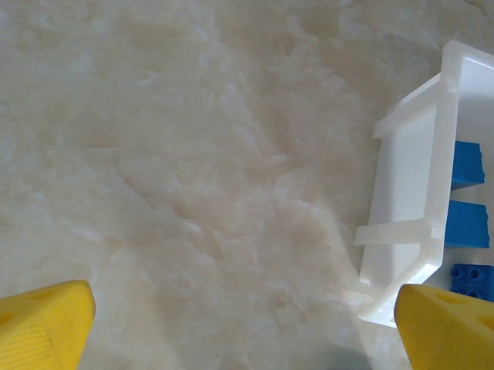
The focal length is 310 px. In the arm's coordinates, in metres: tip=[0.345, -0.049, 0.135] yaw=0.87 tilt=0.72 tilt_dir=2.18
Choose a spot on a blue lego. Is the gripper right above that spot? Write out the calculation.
Blue lego: pixel (467, 162)
Where the gripper would land: (205, 276)
Gap right in the image ≈ 0.190 m
Gap up in the image ≈ 0.084 m
Image right, in the arm's axes = (cos(yaw), sin(yaw)) = (cos(0.87), sin(0.87)) = (0.645, 0.764)
Image up, in the arm's axes = (-sin(yaw), cos(yaw)) = (-0.764, 0.645)
Move = gap right · image right + gap up · image up = 0.190 · (0.645, 0.764) + 0.084 · (-0.764, 0.645) = (0.058, 0.199) m
New position = tip + move = (0.345, -0.049) + (0.058, 0.199) = (0.403, 0.150) m
Length of the move = √(0.058² + 0.199²) = 0.207 m
Lined up (within 0.02 m)? 0.207 ≥ 0.02, so no
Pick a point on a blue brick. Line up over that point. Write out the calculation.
Blue brick: pixel (467, 231)
Where the gripper would land: (205, 276)
Gap right in the image ≈ 0.181 m
Gap up in the image ≈ 0.031 m
Image right, in the arm's axes = (cos(yaw), sin(yaw)) = (cos(0.87), sin(0.87)) = (0.645, 0.764)
Image up, in the arm's axes = (-sin(yaw), cos(yaw)) = (-0.764, 0.645)
Move = gap right · image right + gap up · image up = 0.181 · (0.645, 0.764) + 0.031 · (-0.764, 0.645) = (0.093, 0.158) m
New position = tip + move = (0.345, -0.049) + (0.093, 0.158) = (0.438, 0.109) m
Length of the move = √(0.093² + 0.158²) = 0.183 m
Already lined up (within 0.02 m)? 0.183 ≥ 0.02, so no
